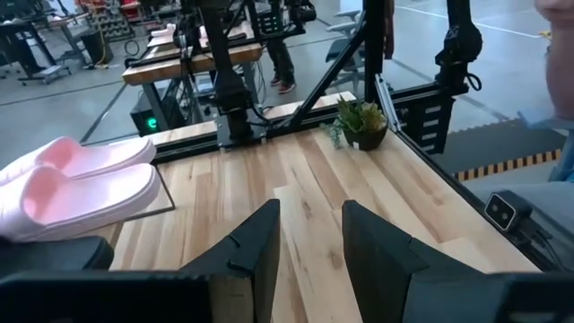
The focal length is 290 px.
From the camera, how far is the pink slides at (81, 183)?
15.3 inches
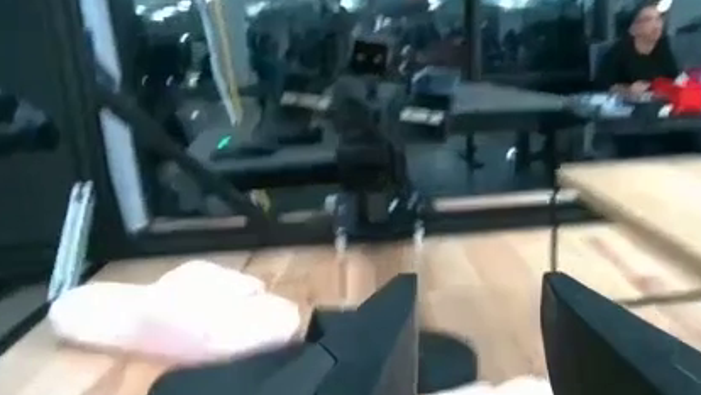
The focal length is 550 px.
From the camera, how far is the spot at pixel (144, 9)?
138.7 inches
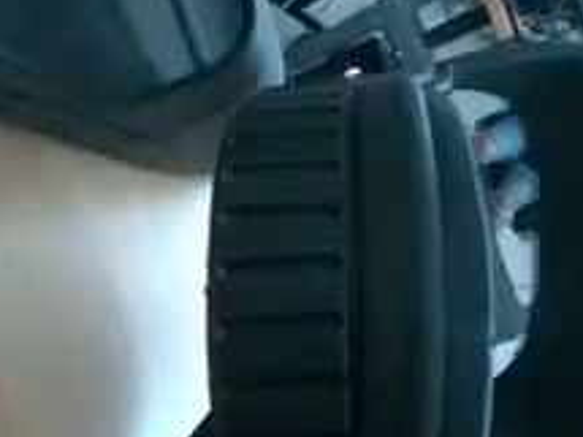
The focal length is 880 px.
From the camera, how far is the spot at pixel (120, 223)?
10.7 inches
